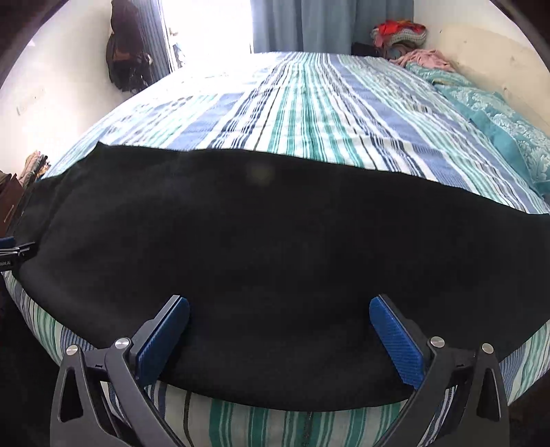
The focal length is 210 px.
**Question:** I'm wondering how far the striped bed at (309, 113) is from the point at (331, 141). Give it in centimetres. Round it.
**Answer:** 10 cm

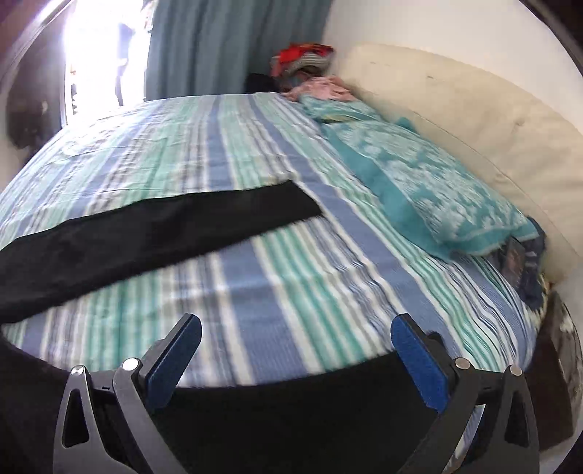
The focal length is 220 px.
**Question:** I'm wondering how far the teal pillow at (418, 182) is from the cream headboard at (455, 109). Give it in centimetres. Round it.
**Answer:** 51 cm

